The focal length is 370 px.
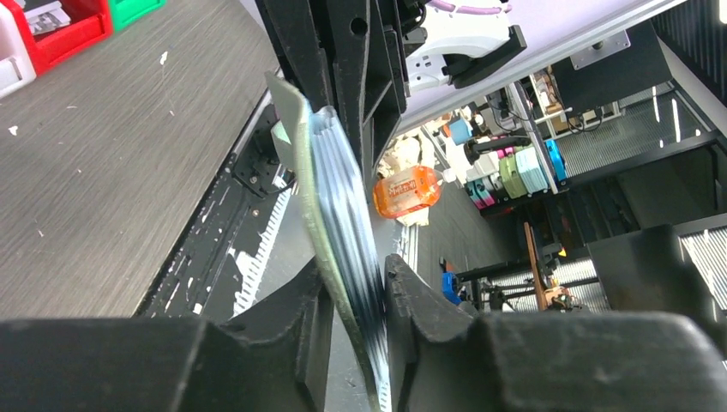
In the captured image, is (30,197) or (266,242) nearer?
(30,197)

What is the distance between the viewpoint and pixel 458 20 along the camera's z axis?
0.389 meters

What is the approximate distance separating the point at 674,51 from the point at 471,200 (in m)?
3.037

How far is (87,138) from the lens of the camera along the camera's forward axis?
0.414 m

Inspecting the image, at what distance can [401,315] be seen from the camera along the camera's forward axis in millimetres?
82

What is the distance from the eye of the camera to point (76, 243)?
37.4 centimetres

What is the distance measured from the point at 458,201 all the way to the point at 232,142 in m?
4.523

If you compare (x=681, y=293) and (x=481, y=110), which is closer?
(x=481, y=110)

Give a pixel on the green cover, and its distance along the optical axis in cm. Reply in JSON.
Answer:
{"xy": [304, 163], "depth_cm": 9.5}

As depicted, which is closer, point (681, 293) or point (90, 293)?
point (90, 293)

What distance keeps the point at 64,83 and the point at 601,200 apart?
219.95 inches

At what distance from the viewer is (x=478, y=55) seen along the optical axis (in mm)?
478

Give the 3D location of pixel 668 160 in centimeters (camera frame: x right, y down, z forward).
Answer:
(371.0, -57.7, 445.3)

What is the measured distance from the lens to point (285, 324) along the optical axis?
0.235ft

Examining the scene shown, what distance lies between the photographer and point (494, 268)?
3.794 metres

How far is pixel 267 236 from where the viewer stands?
59.6 cm

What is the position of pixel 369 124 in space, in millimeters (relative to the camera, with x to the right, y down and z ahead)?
(4, -47, 207)

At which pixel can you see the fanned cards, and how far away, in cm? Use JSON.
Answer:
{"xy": [343, 197], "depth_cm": 10.1}

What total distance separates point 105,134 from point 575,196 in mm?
5571
